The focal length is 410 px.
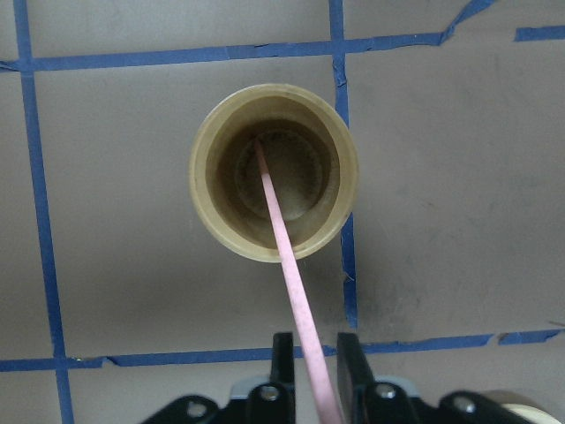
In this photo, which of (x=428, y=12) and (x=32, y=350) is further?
(x=32, y=350)

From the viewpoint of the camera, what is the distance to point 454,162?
0.317 metres

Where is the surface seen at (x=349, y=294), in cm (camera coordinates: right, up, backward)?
(4.9, -6.8, -32.7)

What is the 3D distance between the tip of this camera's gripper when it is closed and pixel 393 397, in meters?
0.053

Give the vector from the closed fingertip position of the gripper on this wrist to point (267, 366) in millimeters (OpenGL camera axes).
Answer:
(-28, -68, -175)

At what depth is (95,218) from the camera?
32.3cm

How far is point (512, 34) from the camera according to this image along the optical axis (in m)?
0.307

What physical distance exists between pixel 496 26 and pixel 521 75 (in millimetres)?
42

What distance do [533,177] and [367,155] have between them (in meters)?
0.131

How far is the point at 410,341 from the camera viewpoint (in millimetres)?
331

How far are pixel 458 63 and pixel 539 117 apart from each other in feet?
0.250

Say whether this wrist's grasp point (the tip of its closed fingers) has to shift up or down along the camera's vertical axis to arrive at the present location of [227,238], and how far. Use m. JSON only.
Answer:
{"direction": "up", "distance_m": 0.046}

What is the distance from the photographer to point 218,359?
333 mm

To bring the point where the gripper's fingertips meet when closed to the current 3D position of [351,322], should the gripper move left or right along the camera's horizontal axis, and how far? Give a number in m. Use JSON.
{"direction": "right", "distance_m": 0.041}

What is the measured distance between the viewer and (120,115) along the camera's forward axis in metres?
0.315

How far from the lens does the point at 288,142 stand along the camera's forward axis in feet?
1.011

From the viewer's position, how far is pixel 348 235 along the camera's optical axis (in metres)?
0.322

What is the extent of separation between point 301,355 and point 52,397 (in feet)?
0.691

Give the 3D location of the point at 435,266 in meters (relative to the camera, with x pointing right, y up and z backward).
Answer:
(0.118, -0.045, -0.325)

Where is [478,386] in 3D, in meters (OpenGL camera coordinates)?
(0.157, -0.146, -0.334)

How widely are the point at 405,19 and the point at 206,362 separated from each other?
31.1 centimetres

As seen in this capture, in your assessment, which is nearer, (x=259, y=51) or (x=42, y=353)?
(x=259, y=51)

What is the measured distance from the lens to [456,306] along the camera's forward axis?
0.328 metres
